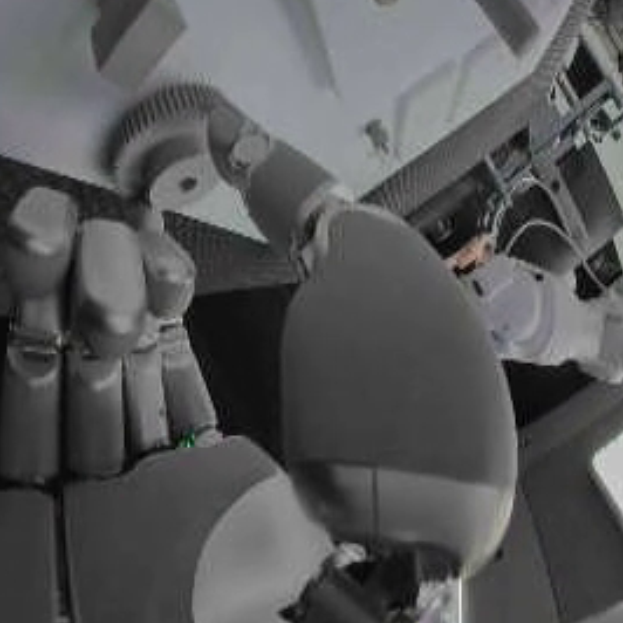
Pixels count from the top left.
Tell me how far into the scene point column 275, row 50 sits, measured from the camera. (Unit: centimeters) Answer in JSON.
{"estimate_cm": 11.3}
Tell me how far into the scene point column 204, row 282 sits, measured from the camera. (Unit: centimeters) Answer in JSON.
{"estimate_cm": 35.9}
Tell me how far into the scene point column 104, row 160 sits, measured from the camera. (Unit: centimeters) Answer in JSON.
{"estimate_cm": 11.0}
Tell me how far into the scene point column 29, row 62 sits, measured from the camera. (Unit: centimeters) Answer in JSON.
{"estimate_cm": 5.4}
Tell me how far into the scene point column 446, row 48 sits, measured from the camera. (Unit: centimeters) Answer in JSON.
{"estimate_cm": 17.9}
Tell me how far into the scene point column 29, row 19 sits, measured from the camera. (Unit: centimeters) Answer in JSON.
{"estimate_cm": 4.5}
